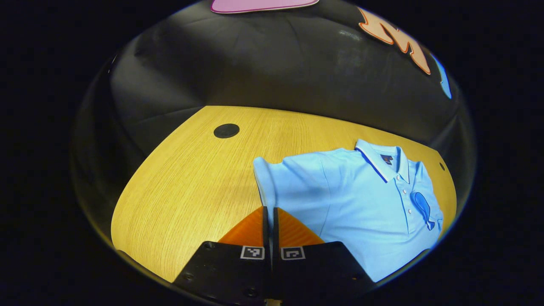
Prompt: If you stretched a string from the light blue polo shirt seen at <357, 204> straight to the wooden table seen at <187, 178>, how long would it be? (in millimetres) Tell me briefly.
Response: roughly 224 mm

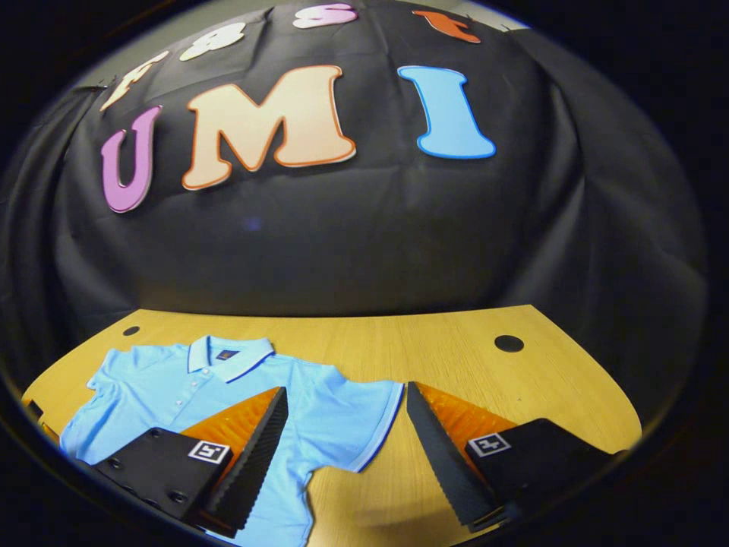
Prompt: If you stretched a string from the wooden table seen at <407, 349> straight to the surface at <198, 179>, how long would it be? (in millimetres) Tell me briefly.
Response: roughly 563 mm

